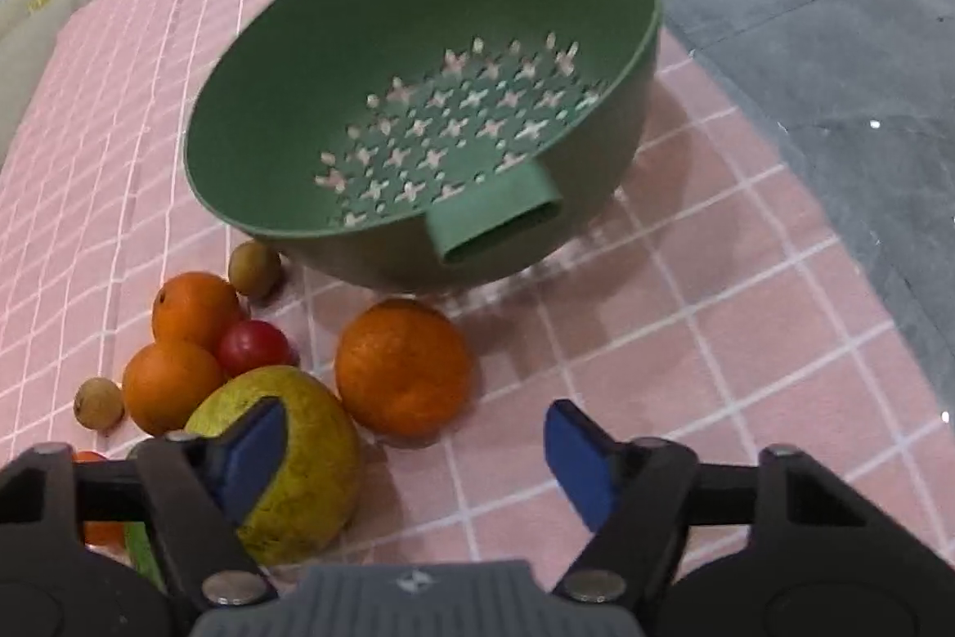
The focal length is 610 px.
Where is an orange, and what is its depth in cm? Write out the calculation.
Pixel: (405, 365)
Opposite edges: (335, 359), (470, 376)
Span in pixels = √((470 − 335)² + (376 − 359)²) = 136 px
Real span ≈ 4.5 cm
Depth = focal length × real span / span in pixels = 610 × 4.5 / 136 = 20.2 cm
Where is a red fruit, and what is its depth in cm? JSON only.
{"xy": [254, 343], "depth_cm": 24.4}
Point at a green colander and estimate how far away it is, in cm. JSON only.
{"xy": [432, 111], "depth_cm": 30.8}
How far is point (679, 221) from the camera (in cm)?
21.8
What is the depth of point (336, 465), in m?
0.18
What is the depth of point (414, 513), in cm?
20.0
